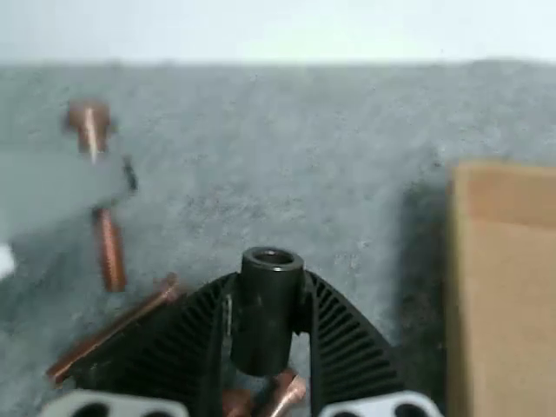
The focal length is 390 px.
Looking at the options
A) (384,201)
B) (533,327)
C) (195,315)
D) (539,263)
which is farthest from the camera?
(384,201)

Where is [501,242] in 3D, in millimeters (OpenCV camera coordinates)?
(122, 19, 225)

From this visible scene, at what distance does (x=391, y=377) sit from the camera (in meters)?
0.086

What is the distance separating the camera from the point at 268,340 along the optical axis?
122 mm

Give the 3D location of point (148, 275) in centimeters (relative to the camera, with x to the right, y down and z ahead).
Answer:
(-8.0, 3.8, 22.3)

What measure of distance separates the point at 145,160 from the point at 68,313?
12.8cm

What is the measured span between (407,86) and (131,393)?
13.34 inches

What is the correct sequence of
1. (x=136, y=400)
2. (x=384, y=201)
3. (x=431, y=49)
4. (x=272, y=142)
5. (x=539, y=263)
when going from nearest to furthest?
(x=136, y=400) < (x=539, y=263) < (x=384, y=201) < (x=272, y=142) < (x=431, y=49)

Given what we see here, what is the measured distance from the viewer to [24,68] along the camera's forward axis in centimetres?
41.9

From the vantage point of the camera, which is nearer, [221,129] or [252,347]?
[252,347]

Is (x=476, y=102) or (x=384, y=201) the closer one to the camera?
(x=384, y=201)

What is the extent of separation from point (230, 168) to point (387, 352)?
0.702ft

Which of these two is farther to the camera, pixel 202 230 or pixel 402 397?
pixel 202 230

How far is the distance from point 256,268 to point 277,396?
0.252 ft

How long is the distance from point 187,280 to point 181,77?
0.240 meters

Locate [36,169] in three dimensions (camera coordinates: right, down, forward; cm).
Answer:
(-5.5, -0.9, 8.6)

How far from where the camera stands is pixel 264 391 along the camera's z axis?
17.6 cm

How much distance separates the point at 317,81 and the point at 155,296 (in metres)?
0.251

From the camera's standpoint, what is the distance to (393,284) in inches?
8.30

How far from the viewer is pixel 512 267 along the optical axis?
0.214m

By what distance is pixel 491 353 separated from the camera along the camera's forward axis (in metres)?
0.181

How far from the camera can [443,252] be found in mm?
223

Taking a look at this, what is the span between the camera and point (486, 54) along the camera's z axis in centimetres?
37.0
